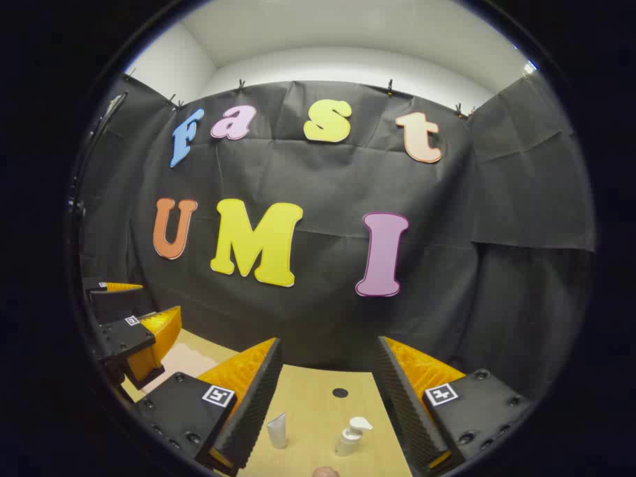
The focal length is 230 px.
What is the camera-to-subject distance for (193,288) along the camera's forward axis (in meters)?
0.836

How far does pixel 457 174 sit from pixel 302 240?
0.689m

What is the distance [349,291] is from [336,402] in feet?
1.482

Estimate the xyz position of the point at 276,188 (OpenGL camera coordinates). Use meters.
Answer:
(-0.148, 0.207, -0.801)

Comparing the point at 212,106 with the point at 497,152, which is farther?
the point at 212,106

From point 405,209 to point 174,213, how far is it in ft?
3.141

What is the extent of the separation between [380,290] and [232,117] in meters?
1.034

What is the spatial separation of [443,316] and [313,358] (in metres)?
0.552

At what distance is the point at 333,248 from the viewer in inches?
30.43

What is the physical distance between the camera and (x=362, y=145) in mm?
794

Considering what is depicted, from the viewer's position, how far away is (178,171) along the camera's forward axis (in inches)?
34.63

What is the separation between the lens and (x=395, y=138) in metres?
0.787

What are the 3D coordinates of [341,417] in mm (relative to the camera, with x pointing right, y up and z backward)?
(65, -608, -476)

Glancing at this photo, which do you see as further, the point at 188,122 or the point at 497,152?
the point at 188,122

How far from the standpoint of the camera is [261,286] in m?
0.794

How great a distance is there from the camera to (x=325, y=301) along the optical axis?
0.774 meters

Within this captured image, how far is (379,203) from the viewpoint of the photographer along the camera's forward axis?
2.521ft

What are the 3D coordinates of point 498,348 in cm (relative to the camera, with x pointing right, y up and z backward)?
(69.8, -45.8, -56.3)

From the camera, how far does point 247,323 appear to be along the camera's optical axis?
79.5 cm

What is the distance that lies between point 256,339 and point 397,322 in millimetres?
555
